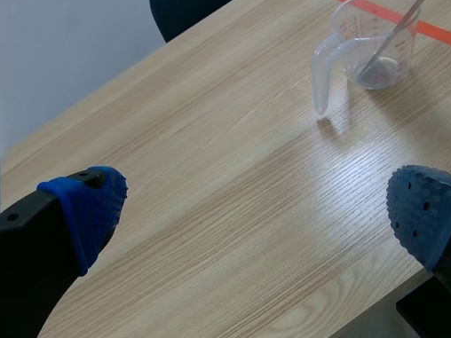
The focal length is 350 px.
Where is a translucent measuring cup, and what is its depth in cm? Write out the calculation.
Location: (363, 22)
Endpoints: (346, 2), (382, 88)
Size in the image = sqrt((382 - 346)^2 + (88 - 2)^2) = 93 px
Actual size: about 11.0 cm
Distance = focal length * actual size / size in the image = 350 * 11.0 / 93 = 41.4 cm
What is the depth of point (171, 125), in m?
0.53
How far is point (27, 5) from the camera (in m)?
0.74
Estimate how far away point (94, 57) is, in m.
0.91
